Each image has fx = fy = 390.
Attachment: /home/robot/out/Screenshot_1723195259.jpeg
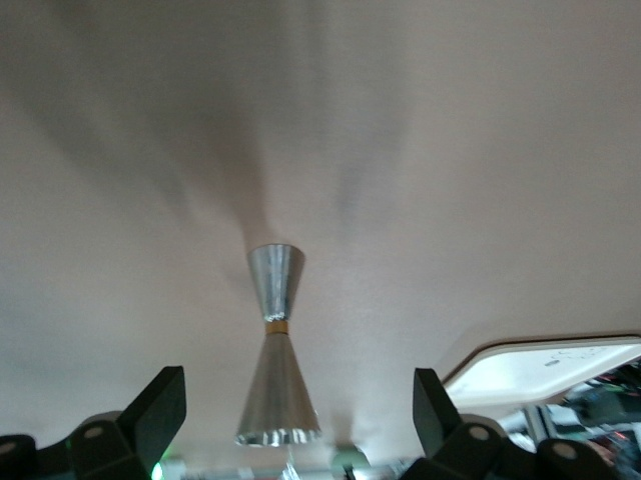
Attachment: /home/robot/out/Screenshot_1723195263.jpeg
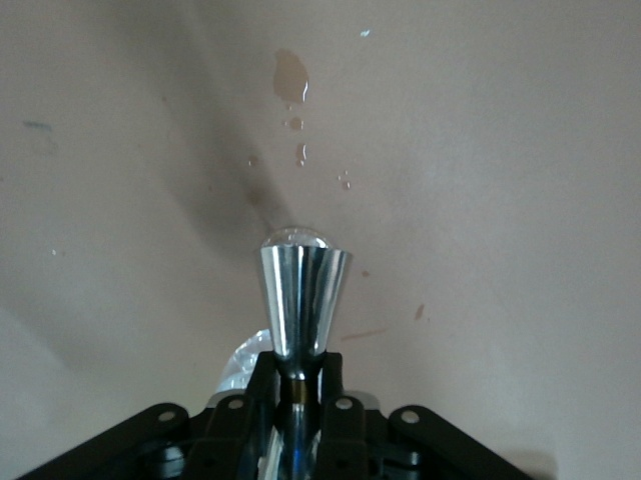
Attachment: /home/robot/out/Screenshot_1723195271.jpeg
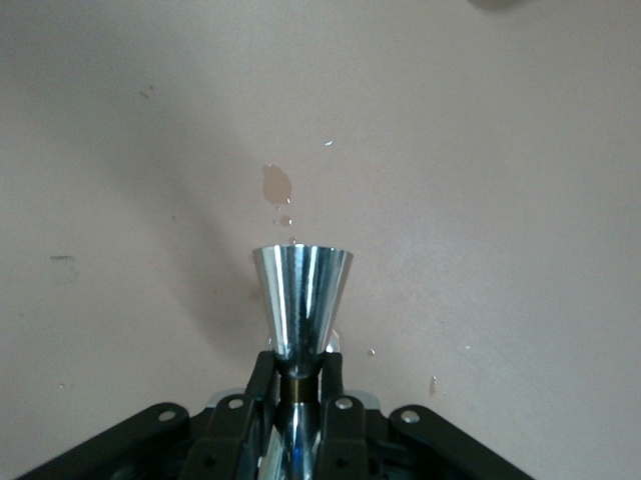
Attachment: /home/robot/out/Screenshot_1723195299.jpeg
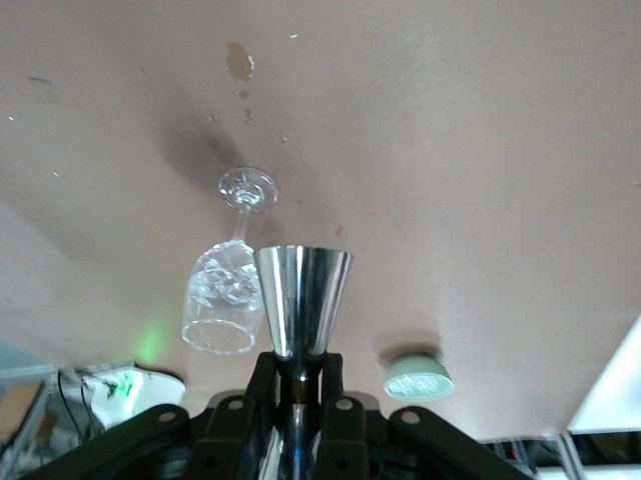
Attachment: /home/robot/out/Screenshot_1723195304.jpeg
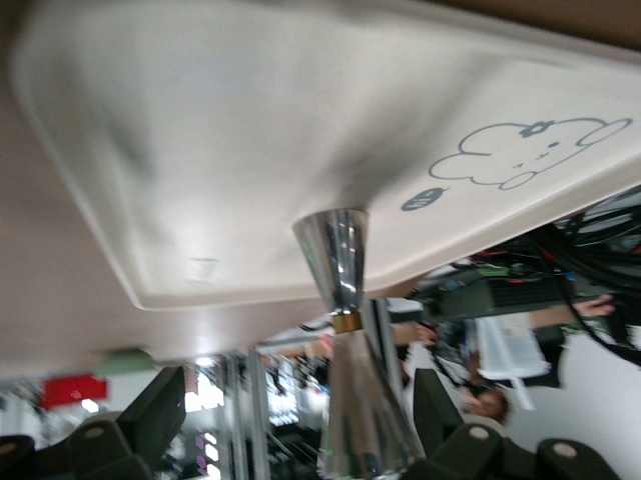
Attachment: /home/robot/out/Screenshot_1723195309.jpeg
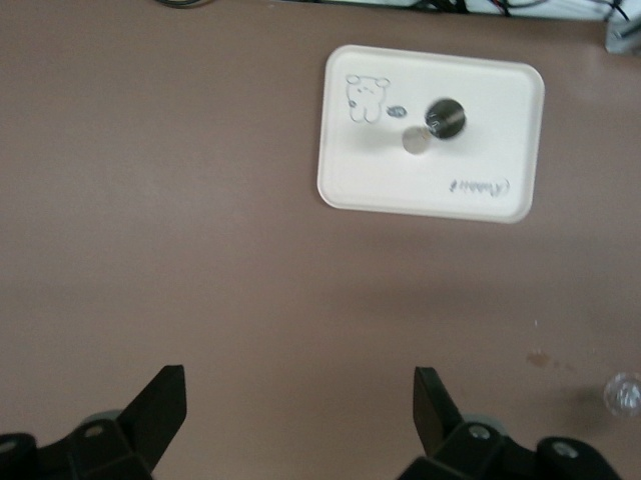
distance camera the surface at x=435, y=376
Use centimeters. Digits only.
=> 13.7
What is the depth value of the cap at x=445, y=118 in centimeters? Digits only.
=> 42.8
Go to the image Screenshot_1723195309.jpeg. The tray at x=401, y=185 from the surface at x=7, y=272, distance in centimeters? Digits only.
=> 55.5
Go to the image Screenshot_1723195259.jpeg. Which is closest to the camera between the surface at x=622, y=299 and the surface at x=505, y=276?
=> surface at x=505, y=276
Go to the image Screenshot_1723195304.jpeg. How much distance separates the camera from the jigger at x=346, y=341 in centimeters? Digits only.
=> 18.1
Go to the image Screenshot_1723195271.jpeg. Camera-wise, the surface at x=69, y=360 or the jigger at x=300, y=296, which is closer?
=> jigger at x=300, y=296
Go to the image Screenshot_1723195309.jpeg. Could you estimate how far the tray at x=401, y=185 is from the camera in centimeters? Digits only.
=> 54.8
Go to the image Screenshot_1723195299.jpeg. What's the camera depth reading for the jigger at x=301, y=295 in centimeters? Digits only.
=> 13.9
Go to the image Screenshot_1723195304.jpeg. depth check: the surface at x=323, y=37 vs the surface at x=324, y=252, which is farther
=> surface at x=324, y=252
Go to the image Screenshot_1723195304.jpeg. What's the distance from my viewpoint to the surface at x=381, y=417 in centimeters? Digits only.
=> 15.9
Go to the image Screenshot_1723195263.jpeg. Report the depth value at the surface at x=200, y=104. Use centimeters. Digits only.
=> 27.3
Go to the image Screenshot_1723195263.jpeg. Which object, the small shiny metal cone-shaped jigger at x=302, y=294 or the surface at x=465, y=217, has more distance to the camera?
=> surface at x=465, y=217
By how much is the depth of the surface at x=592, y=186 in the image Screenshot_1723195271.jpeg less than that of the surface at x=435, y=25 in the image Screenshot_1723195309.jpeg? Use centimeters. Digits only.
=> 19.2
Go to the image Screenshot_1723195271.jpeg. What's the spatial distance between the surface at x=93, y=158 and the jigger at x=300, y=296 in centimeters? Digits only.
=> 26.7
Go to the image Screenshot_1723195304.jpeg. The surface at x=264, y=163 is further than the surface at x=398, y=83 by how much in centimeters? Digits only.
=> 3.1
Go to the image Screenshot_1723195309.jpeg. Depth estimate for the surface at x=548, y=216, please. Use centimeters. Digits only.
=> 56.6
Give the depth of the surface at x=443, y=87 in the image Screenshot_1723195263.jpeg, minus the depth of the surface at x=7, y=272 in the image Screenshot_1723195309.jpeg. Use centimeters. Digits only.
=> -26.4
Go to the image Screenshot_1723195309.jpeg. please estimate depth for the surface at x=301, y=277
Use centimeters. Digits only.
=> 55.1
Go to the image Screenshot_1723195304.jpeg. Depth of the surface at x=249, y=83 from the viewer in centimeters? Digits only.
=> 9.1
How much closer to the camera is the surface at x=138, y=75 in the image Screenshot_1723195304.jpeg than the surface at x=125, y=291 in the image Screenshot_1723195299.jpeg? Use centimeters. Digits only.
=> 54.6
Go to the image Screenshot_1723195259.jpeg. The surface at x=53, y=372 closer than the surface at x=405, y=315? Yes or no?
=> No.
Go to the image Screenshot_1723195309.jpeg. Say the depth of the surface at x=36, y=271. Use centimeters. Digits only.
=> 52.8
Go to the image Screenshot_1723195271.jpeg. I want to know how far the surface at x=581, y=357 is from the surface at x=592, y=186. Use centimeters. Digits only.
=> 16.7
